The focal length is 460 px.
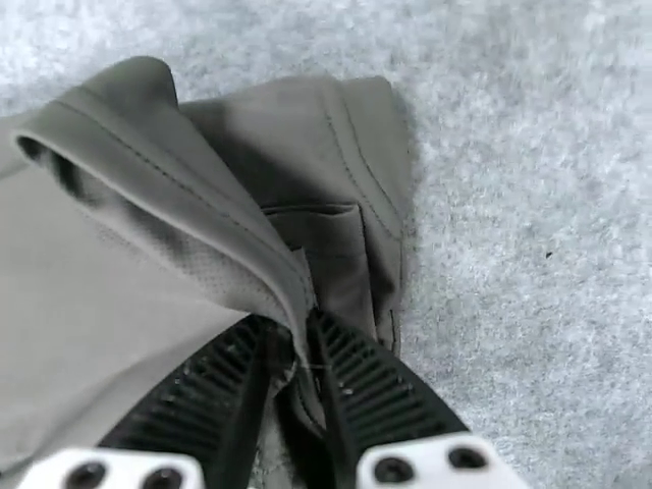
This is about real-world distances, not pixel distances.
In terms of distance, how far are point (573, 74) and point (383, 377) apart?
0.517ft

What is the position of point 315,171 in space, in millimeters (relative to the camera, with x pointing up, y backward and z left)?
(24, -159, 0)

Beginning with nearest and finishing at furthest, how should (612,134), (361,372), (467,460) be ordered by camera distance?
(467,460), (361,372), (612,134)

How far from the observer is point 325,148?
0.521 feet

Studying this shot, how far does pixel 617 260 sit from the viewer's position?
0.687 ft

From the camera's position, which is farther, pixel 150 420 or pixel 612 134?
pixel 612 134

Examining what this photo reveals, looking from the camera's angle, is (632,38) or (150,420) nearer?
(150,420)

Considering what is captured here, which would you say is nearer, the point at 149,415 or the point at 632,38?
the point at 149,415

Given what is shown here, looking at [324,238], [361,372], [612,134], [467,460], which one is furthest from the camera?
[612,134]

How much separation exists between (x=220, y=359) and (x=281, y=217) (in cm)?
7.1

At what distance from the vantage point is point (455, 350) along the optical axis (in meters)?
0.218

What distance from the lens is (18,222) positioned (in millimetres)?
169

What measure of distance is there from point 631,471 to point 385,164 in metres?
0.222

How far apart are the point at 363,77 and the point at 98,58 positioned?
9.9 centimetres

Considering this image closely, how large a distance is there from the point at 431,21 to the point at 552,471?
228 millimetres

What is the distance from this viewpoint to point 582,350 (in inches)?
8.74

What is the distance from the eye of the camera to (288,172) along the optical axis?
6.30 inches

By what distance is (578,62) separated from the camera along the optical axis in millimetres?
184

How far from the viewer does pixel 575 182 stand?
198 mm

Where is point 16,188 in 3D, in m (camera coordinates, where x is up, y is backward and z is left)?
(0.019, -0.170, 0.109)

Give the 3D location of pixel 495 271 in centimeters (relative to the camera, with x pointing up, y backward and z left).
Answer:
(-1.4, -20.7, -8.1)

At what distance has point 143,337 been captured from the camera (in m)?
0.168

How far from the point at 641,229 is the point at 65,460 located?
23.0 centimetres
